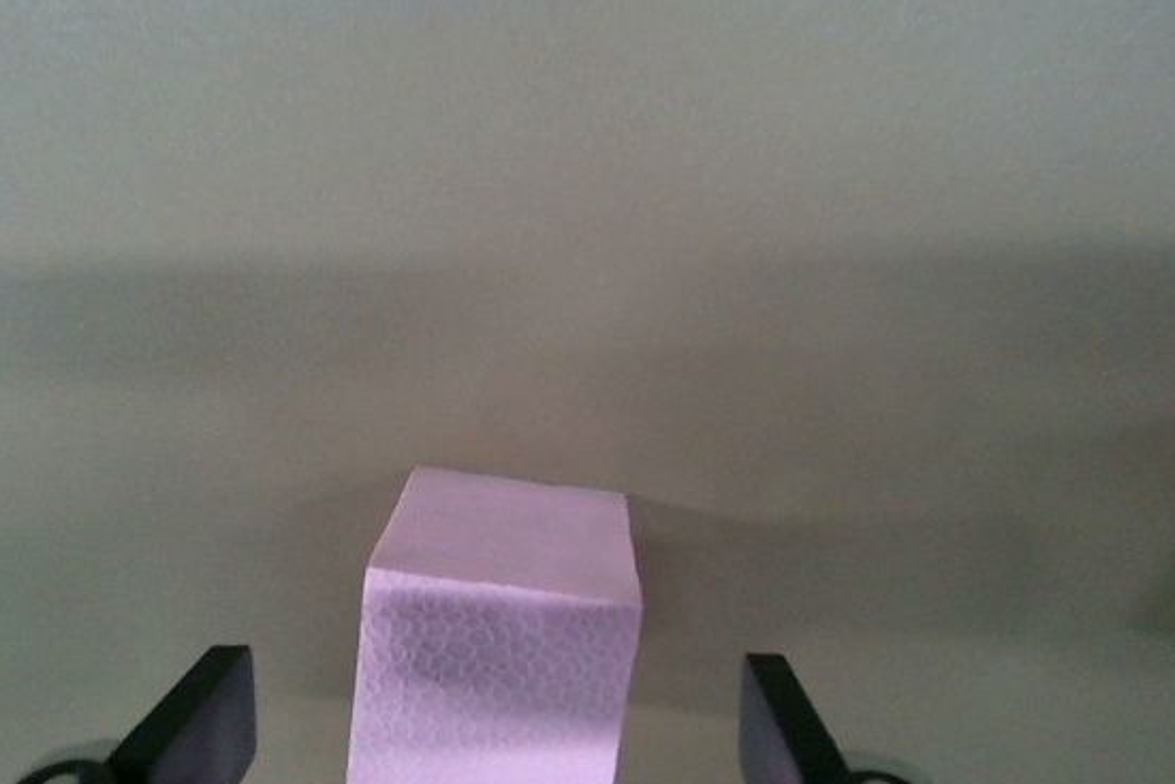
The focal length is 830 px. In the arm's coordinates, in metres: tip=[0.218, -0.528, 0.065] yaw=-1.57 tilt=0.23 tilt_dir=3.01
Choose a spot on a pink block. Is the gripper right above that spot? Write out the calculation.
Pink block: at (500, 652)
Going straight down, the gripper lands at: (500, 685)
Error right in the picture ~ 0.001 m
Error up in the picture ~ 0.007 m
Picture right, in the arm's axes = (cos(yaw), sin(yaw)) = (cos(-1.57), sin(-1.57)) = (0.001, -1.000)
Picture up, in the arm's axes = (-sin(yaw), cos(yaw)) = (1.000, 0.001)
Move = error right * picture right + error up * picture up = 0.001 * (0.001, -1.000) + 0.007 * (1.000, 0.001) = (0.007, -0.001) m
New position = tip + move = (0.218, -0.528) + (0.007, -0.001) = (0.225, -0.529) m
Length of the move = sqrt(0.007**2 + (-0.001)**2) = 0.007 m
Lined up (within 0.02 m)? 0.007 < 0.02, so yes
